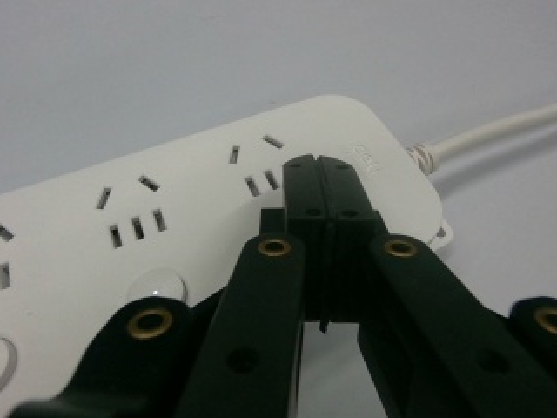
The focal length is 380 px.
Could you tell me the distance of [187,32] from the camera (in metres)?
0.220

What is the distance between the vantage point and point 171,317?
0.064 m

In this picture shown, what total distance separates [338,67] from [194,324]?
0.174 meters

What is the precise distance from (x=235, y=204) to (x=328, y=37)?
0.477ft

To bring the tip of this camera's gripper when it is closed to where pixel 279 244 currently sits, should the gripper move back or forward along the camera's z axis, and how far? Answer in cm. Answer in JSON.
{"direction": "back", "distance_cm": 3.3}

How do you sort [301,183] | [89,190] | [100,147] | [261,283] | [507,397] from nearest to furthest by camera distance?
[507,397] → [261,283] → [301,183] → [89,190] → [100,147]

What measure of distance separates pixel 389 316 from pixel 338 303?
0.79 inches

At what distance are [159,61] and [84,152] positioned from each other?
6.8 cm

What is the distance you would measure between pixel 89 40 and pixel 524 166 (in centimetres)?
23.6

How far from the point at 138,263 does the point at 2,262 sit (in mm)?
37

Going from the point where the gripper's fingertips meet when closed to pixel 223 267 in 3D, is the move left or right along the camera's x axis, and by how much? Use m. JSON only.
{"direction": "left", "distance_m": 0.028}

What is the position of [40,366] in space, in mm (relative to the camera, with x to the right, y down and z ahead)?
(-57, 38, 91)

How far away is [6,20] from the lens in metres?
0.228

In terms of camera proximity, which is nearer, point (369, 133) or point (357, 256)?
point (357, 256)

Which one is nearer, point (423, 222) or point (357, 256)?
point (357, 256)

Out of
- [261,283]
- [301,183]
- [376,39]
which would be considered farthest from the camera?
[376,39]

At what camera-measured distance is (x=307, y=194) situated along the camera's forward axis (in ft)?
0.302

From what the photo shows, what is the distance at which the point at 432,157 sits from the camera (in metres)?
0.139

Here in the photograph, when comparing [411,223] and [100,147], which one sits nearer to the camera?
[411,223]

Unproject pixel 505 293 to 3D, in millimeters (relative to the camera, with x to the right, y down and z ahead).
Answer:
(82, 31, 133)

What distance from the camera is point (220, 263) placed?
106mm

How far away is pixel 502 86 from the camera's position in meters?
0.193

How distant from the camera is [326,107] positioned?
0.141 metres

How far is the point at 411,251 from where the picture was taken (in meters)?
0.077

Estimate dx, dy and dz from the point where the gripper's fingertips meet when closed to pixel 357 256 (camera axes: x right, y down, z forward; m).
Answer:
(0.005, 0.009, -0.027)

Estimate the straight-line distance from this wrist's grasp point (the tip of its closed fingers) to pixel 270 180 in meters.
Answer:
0.023

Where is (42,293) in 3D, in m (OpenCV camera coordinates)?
(-0.062, 0.022, 0.101)
